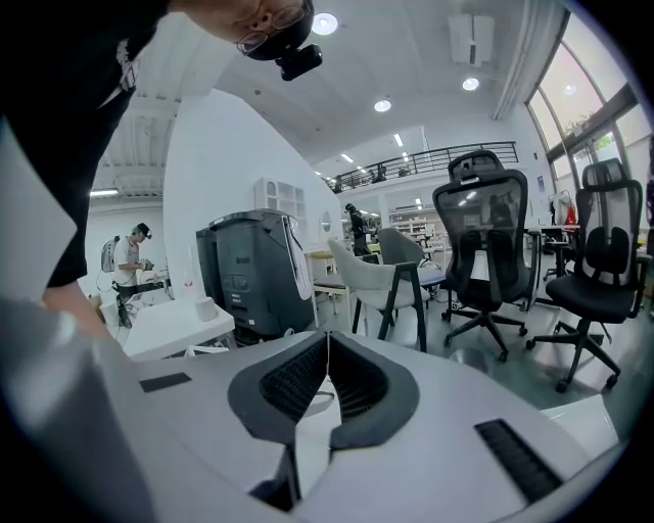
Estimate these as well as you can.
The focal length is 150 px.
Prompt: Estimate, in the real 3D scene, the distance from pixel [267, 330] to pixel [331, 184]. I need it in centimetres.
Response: 699.1

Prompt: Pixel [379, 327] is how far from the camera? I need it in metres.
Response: 1.204

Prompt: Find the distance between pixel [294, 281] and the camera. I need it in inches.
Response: 49.0

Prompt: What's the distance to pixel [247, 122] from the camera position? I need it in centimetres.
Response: 215.6

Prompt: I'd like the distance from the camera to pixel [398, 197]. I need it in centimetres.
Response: 541.9

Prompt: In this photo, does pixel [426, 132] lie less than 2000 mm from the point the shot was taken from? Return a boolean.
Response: false

